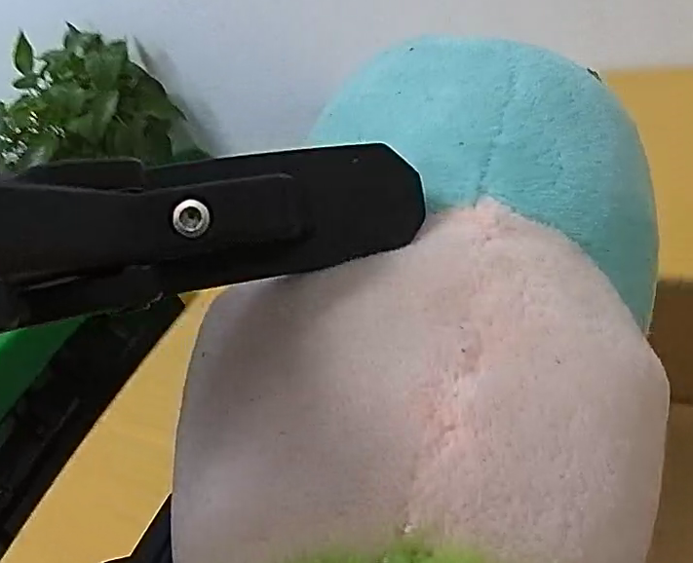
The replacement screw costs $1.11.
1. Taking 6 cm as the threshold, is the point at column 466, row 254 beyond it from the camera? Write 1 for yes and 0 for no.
1
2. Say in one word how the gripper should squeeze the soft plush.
Gently
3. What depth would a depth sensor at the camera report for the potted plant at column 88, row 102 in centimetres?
The potted plant at column 88, row 102 sits about 89.3 cm away.
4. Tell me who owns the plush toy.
Can't tell from the photo.
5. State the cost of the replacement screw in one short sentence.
The replacement screw costs $1.11.
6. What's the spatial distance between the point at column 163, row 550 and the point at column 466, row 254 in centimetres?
The distance is about 7.1 cm.
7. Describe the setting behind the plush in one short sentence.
There is a pale wall with a leafy green plant and yellow surfaces.
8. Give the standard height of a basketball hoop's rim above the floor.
10 feet (about 3.05 m)
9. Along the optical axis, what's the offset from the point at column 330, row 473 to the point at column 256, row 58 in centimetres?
It's 79.5 cm farther away.
